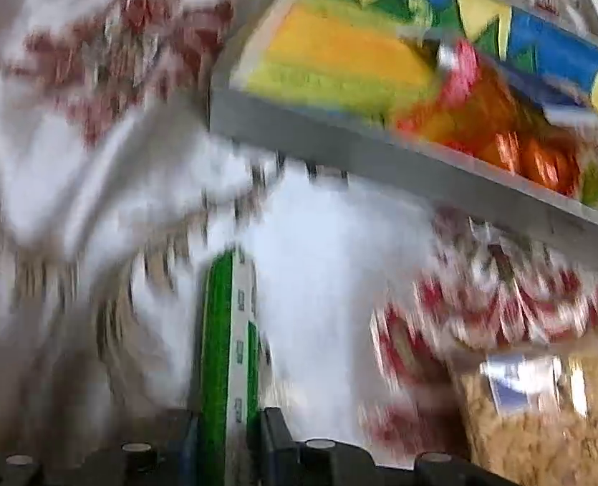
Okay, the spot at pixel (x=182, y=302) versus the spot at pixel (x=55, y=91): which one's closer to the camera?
the spot at pixel (x=182, y=302)
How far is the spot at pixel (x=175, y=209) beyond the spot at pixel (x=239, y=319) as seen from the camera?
2 in
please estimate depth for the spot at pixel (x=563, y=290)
10 in
